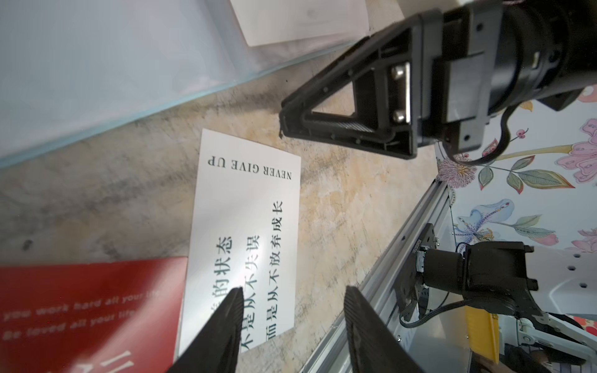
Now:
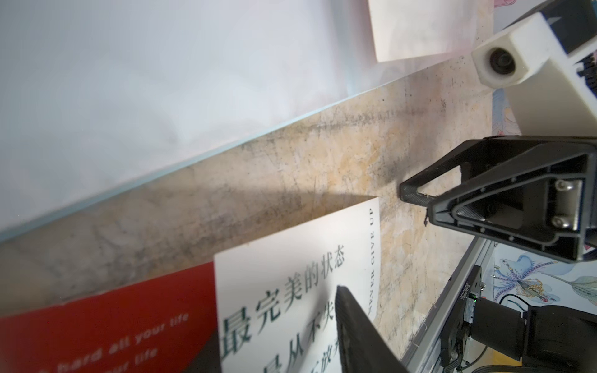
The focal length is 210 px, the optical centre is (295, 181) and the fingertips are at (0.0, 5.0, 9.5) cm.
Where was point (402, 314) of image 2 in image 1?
[342, 265]
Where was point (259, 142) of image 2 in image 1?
[153, 120]
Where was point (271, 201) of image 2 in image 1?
[173, 167]
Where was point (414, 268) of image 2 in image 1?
[350, 224]
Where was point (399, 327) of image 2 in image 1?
[340, 276]
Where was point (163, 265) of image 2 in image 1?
[69, 219]
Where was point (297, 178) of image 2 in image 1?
[199, 149]
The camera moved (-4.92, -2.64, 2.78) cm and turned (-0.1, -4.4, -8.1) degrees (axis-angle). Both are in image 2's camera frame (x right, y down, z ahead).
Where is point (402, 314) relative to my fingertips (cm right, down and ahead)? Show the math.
Match in image 1: (342, 265)
Lens distortion: small
With the camera's turn undone = (342, 265) rotated by (0.1, 4.4, 8.1) degrees = (347, 273)
Disparity in x = 347 - 402 = -55 px
Pixels from centre = 347 - 295 = 52 px
Depth = (focal length * move right - pixels from centre * move ahead) / disparity = (210 * (-4.92) - 52 * 2.78) / (-55) = (-1033.2 - 144.56) / (-55) = -1177.76 / (-55) = 21.4 cm
Right of the camera ≈ 10.9 cm
Down from the camera ≈ 12.6 cm
Offset = (right, down, depth) - fingertips = (10.9, 12.6, 21.4) - (0.0, 5.0, 9.5) = (10.9, 7.6, 11.9) cm
Between the fingers? no
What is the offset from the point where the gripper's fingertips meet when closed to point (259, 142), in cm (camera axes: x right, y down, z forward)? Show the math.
Match in image 1: (153, 120)
Lens distortion: small
With the camera's turn undone = (153, 120) rotated by (0.1, 4.4, 8.1) degrees = (185, 105)
Disparity in x = 185 - 259 = -74 px
Pixels from centre = 185 - 295 = -110 px
Depth = (focal length * move right - pixels from centre * move ahead) / disparity = (210 * (-4.92) - (-110) * 2.78) / (-74) = (-1033.2 - (-305.8)) / (-74) = -727.4 / (-74) = 9.8 cm
Right of the camera = (x - centre x) * depth / focal length = (259 - 295) * 9.8 / 210 = -1.7 cm
Down from the camera = (y - centre y) * depth / focal length = (142 - 181) * 9.8 / 210 = -1.8 cm
Offset = (right, down, depth) - fingertips = (-1.7, -1.8, 9.8) - (0.0, 5.0, 9.5) = (-1.7, -6.8, 0.3) cm
Between the fingers? no
